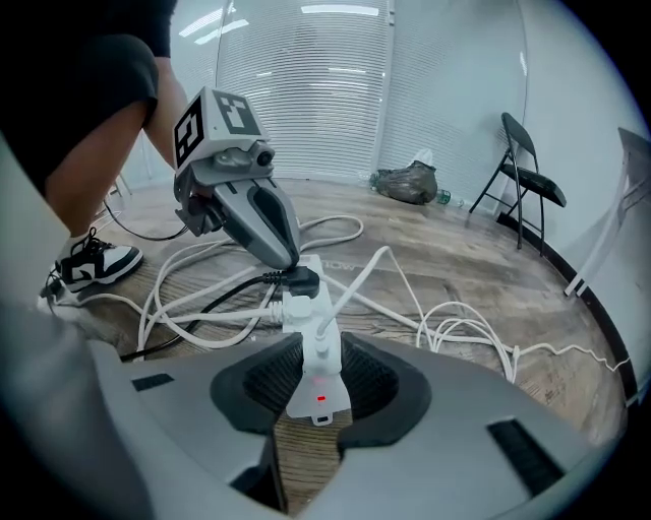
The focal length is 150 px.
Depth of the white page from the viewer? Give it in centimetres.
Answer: I can't spot any white page.
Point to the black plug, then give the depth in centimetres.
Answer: column 296, row 281, 15.6 centimetres
